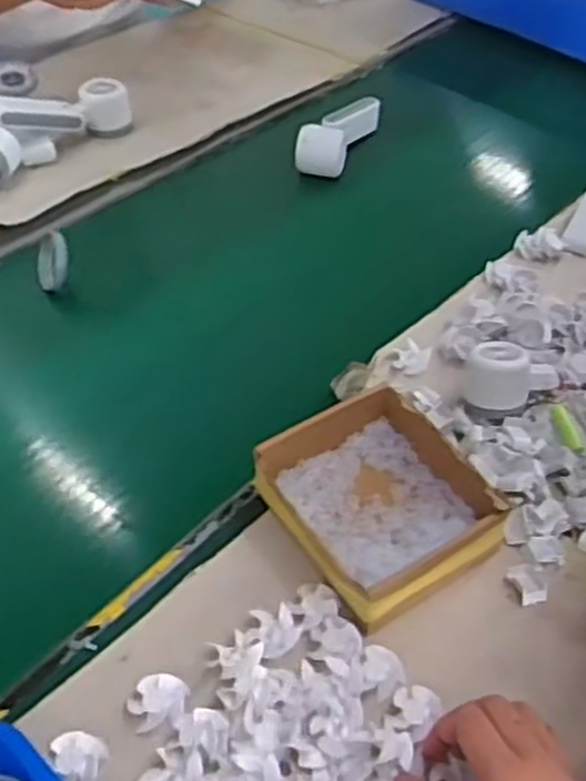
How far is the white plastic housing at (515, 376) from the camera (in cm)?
77.3
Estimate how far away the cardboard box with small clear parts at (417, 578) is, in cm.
69.1
